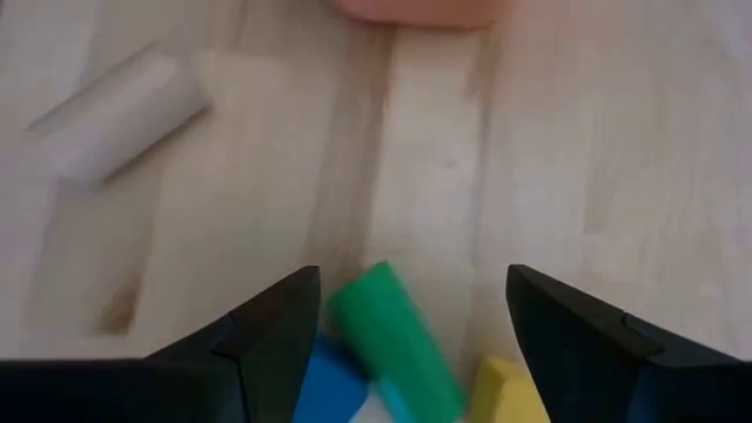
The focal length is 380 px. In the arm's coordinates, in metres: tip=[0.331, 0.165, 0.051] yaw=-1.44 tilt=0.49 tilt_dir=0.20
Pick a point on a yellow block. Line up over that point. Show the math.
Yellow block: at (507, 389)
Going straight down, the gripper lands at: (408, 273)
Error right in the picture: about 0.035 m
Error up in the picture: about -0.043 m
Picture right, in the arm's axes = (cos(yaw), sin(yaw)) = (cos(-1.44), sin(-1.44)) = (0.130, -0.991)
Picture up, in the arm's axes = (-sin(yaw), cos(yaw)) = (0.991, 0.130)
Move = error right * picture right + error up * picture up = 0.035 * (0.130, -0.991) + (-0.043) * (0.991, 0.130) = (-0.038, -0.040) m
Goal = tip + move = (0.331, 0.165) + (-0.038, -0.040) = (0.293, 0.125) m
Length of the move = sqrt((-0.038)^2 + (-0.040)^2) = 0.055 m
Already lined up (within 0.02 m)? 0.055 >= 0.02, so no
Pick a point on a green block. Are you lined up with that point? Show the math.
Green block: at (394, 335)
Going straight down, the gripper lands at: (408, 273)
Error right in the picture: about -0.007 m
Error up in the picture: about -0.021 m
Picture right, in the arm's axes = (cos(yaw), sin(yaw)) = (cos(-1.44), sin(-1.44)) = (0.130, -0.991)
Picture up, in the arm's axes = (-sin(yaw), cos(yaw)) = (0.991, 0.130)
Move = error right * picture right + error up * picture up = -0.007 * (0.130, -0.991) + (-0.021) * (0.991, 0.130) = (-0.022, 0.004) m
Goal = tip + move = (0.331, 0.165) + (-0.022, 0.004) = (0.309, 0.169) m
Length of the move = sqrt((-0.022)^2 + 0.004^2) = 0.022 m
Lined up (within 0.02 m)? 0.022 >= 0.02, so no
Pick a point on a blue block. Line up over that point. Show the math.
Blue block: at (331, 378)
Going straight down, the gripper lands at: (408, 273)
Error right in the picture: about -0.028 m
Error up in the picture: about -0.035 m
Picture right, in the arm's axes = (cos(yaw), sin(yaw)) = (cos(-1.44), sin(-1.44)) = (0.130, -0.991)
Picture up, in the arm's axes = (-sin(yaw), cos(yaw)) = (0.991, 0.130)
Move = error right * picture right + error up * picture up = -0.028 * (0.130, -0.991) + (-0.035) * (0.991, 0.130) = (-0.038, 0.023) m
Goal = tip + move = (0.331, 0.165) + (-0.038, 0.023) = (0.293, 0.188) m
Length of the move = sqrt((-0.038)^2 + 0.023^2) = 0.044 m
Already lined up (within 0.02 m)? 0.044 >= 0.02, so no
